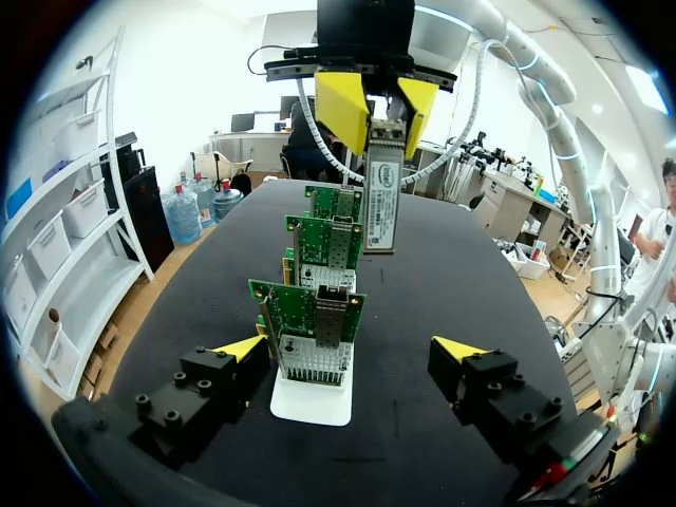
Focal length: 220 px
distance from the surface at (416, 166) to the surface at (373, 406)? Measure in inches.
approximately 109.3 inches
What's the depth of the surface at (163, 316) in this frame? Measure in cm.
approximately 22.8 centimeters
